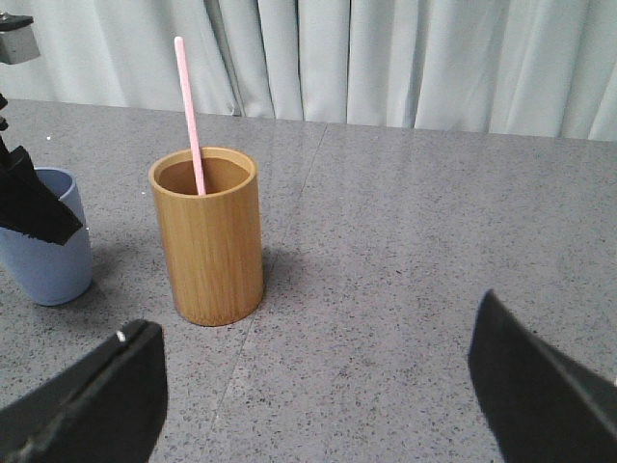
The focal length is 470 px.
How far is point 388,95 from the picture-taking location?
0.75 m

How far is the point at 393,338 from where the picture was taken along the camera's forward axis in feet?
1.30

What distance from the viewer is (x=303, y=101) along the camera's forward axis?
0.78 m

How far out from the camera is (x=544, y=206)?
1.855 feet

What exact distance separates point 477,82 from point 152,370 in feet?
2.32

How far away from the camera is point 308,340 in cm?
39.3

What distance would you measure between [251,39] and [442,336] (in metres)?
0.53

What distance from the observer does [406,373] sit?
366 millimetres

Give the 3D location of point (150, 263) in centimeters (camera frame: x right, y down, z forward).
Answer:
(-15.4, 4.3, 47.6)

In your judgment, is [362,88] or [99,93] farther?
[99,93]

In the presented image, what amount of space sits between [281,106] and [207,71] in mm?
132

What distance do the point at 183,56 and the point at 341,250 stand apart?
0.24 m

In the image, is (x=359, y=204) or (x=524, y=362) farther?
(x=359, y=204)

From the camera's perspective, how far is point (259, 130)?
0.75 m

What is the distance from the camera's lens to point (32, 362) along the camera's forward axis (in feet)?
1.23

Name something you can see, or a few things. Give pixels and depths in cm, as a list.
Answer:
- pale curtain (405,58): 71.3 cm
- bamboo cylinder (207,236): 35.1 cm

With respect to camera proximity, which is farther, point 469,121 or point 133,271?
point 469,121

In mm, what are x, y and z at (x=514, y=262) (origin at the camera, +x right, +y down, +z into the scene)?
(209, 42, 478)
